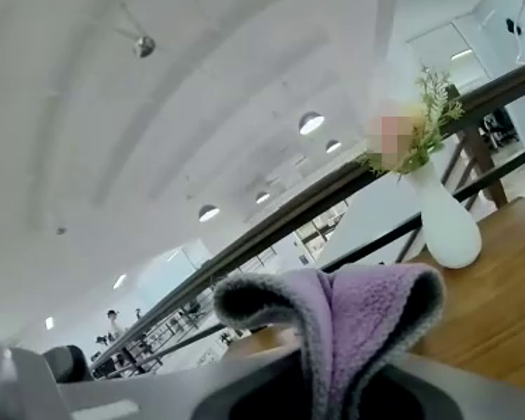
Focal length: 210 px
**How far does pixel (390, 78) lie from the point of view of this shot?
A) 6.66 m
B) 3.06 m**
B

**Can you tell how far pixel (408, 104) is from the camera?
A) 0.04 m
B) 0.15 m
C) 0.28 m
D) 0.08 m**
C

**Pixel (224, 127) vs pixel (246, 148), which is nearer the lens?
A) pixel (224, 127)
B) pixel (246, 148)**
A

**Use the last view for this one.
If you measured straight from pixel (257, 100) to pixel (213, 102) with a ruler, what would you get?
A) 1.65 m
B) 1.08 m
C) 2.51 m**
B

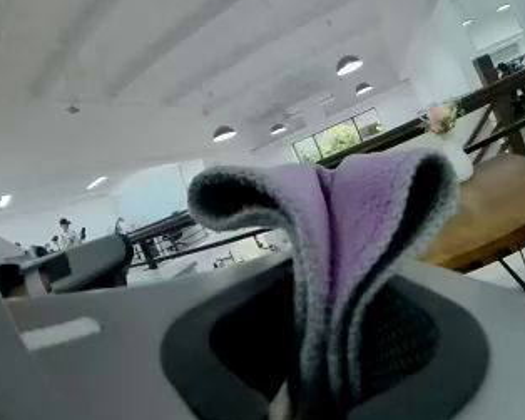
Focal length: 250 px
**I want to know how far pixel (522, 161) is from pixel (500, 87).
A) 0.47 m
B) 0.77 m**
A

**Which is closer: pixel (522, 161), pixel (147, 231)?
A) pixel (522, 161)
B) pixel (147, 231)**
A

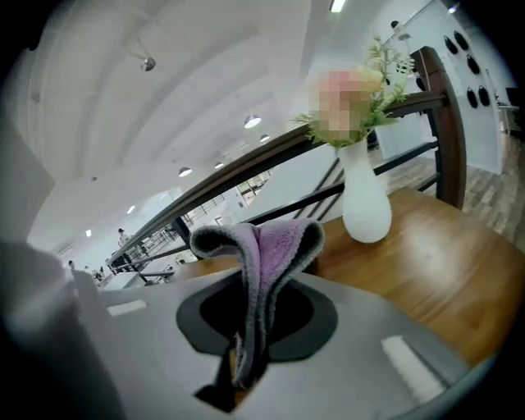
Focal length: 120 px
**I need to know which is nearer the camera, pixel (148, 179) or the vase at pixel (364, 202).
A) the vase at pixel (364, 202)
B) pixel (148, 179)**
A

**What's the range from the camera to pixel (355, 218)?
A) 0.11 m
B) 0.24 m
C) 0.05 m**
B

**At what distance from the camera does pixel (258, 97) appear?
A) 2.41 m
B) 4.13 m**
B

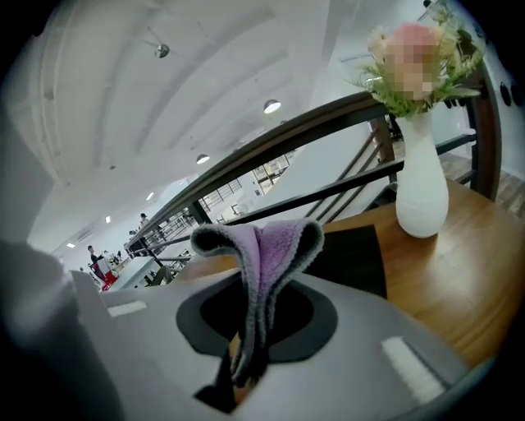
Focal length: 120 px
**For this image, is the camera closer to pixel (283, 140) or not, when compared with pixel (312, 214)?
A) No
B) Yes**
B

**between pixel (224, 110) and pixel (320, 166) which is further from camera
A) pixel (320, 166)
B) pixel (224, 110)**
B

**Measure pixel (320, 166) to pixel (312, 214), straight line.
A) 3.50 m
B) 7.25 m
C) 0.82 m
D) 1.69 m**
C

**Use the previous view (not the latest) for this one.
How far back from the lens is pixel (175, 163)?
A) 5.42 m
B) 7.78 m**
A

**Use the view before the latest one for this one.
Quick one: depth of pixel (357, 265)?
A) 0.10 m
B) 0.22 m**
B

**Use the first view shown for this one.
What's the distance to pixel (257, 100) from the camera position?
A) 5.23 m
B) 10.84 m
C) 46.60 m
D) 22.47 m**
A

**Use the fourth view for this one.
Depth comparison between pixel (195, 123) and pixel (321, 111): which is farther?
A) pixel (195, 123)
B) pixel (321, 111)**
A

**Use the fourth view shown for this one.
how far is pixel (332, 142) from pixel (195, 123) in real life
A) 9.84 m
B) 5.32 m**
B

